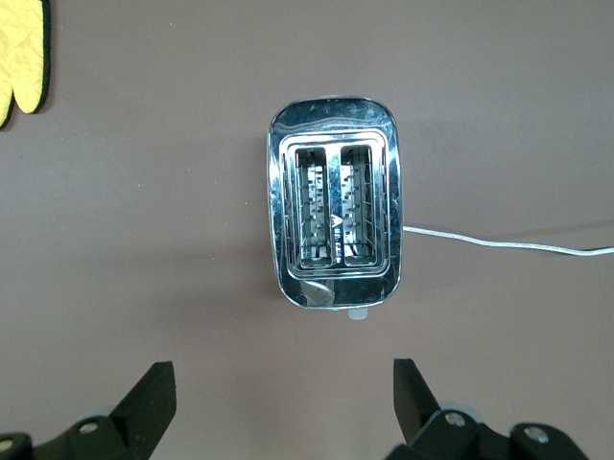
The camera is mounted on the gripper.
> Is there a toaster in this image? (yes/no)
Yes
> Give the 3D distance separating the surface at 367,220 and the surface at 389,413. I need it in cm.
40.2 centimeters
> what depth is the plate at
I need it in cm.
No plate in this image
